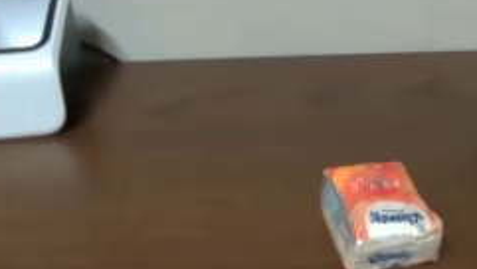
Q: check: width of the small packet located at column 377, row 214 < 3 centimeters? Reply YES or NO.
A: NO
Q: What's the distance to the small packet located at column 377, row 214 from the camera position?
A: 14.0 inches
